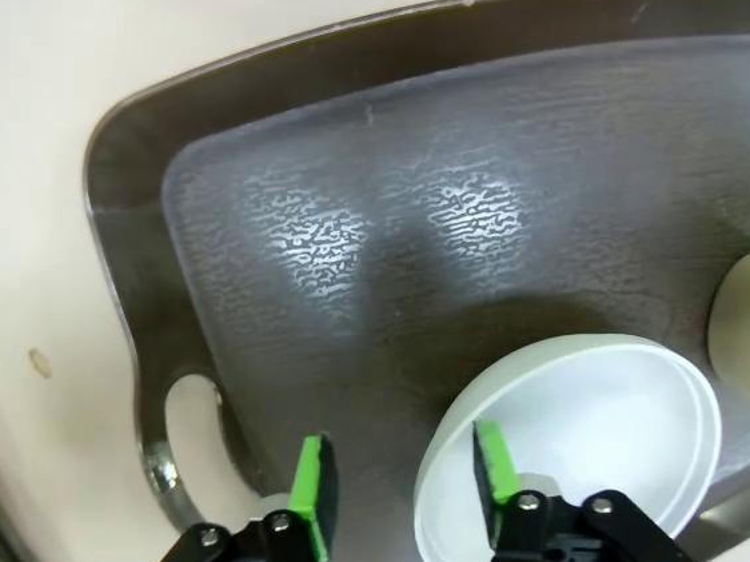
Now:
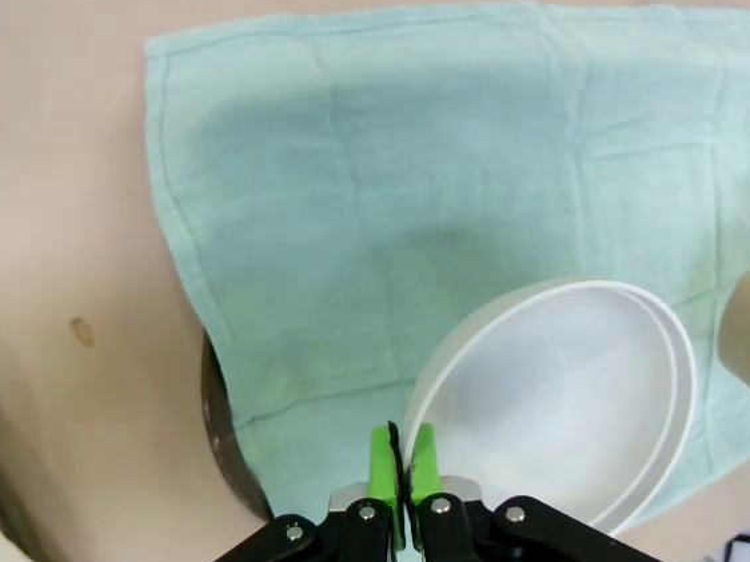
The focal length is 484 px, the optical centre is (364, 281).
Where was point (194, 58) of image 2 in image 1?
[100, 41]
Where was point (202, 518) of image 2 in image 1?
out of view
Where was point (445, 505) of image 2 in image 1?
on the gripper
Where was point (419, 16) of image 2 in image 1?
out of view
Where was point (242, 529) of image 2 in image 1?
out of view
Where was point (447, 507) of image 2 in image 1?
on the gripper
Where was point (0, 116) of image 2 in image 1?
out of view
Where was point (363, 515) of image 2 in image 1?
on the gripper
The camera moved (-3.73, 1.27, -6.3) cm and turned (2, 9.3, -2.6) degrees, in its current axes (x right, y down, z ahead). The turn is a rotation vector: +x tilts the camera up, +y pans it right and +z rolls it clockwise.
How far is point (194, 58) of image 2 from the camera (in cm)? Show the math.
Same point in image 1: (100, 41)
Lens distortion: too large to triangulate
Depth ~ 19.1 cm
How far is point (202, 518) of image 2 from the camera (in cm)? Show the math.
Same point in image 1: out of view, so can't triangulate
Depth ~ 23.8 cm
